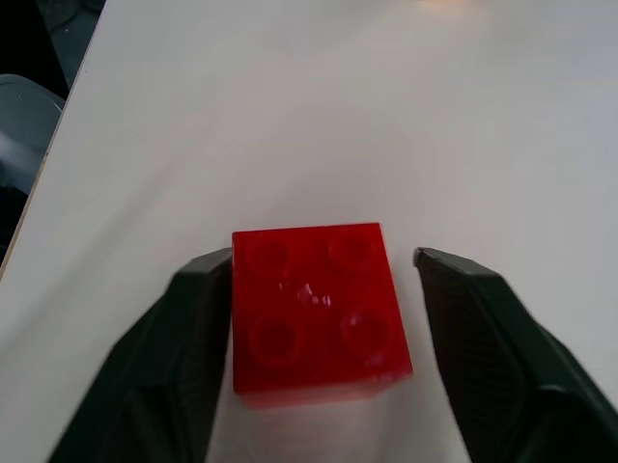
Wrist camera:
So how far is point (126, 219) from point (315, 291), in millimetres? Digits only.
74

What distance is point (126, 219) from the camera at, in millimetres? Digits only.
121

How far back from the lens is point (432, 292), in millimetres? Digits only.
93

does the camera sit more than 36mm from point (304, 378)
Write 1 for yes and 0 for no.
1

Measure point (304, 378) to point (432, 292), straight line. Give it in millimetres. Digits only.
39

Please determine whether point (315, 291) is closer to the camera than point (101, 18). Write 1 for yes and 0 for no.
1

